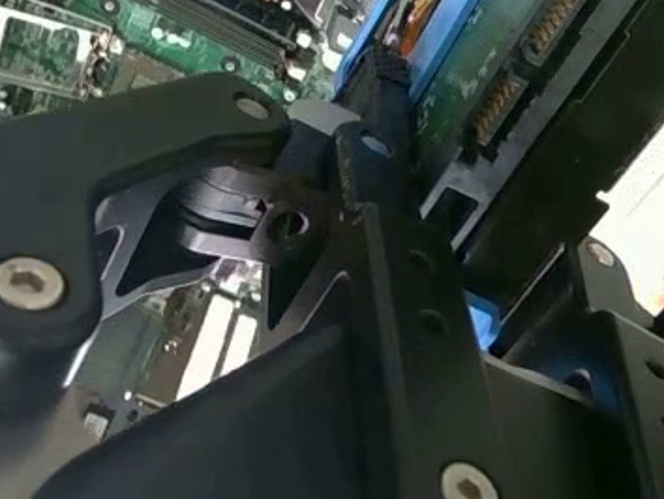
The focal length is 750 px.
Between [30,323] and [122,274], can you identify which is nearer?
[30,323]

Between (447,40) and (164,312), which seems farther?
(164,312)

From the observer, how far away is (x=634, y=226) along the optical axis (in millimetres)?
495

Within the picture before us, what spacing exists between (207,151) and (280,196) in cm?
1.8

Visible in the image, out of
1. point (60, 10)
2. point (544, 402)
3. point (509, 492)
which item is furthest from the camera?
point (60, 10)

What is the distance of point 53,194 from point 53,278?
0.040ft

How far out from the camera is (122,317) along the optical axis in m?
0.486

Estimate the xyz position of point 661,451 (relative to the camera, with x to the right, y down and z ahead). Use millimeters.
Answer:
(35, 21, 79)

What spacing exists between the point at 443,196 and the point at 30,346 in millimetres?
77

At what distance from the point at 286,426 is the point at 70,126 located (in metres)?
0.044

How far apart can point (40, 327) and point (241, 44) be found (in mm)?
374

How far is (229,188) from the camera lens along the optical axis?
0.110 meters

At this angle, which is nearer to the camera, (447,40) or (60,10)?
(447,40)

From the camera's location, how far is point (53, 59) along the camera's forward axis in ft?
1.464

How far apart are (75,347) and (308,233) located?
0.158ft

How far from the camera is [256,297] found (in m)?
0.544

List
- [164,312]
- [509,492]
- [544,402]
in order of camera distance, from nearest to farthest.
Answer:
[509,492] < [544,402] < [164,312]

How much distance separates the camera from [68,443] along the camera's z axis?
0.228 ft

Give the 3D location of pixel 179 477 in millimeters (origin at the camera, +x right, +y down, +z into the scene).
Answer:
(-12, 18, 64)

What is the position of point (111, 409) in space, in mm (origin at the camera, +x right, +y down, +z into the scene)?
(-117, 85, 419)

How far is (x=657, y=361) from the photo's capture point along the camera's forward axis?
9.3 cm

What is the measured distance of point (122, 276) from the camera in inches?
4.06

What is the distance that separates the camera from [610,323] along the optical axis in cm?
9.7
